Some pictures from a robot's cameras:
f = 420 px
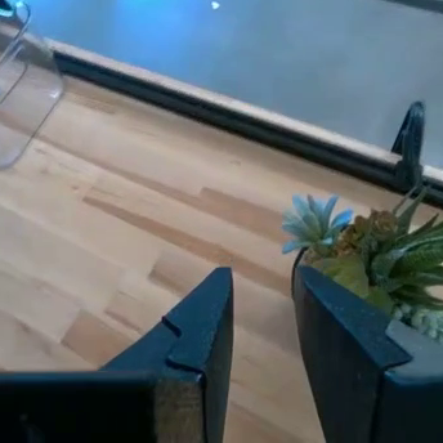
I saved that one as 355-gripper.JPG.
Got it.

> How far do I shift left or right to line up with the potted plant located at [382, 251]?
right: 9.9 cm
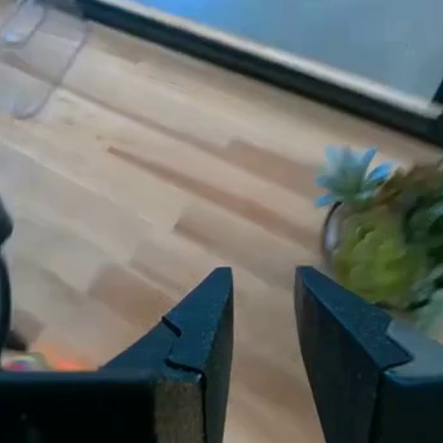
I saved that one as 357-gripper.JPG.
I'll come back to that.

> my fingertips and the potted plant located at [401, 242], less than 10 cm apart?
no
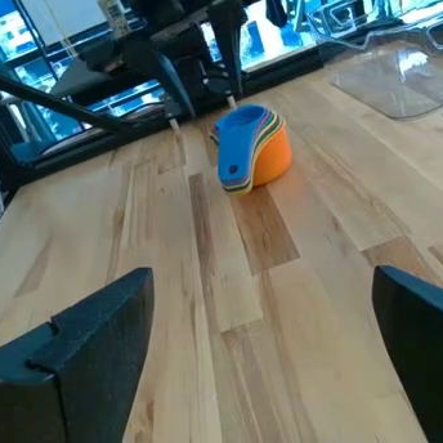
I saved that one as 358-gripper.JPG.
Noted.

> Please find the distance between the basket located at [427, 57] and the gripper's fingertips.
44.7 cm
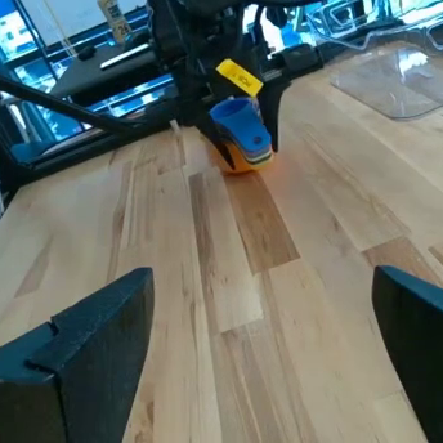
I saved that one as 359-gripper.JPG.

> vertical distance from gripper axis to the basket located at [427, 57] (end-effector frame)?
up: 5.6 cm
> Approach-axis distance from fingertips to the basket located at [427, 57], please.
39.2 cm
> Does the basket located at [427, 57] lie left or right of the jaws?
right
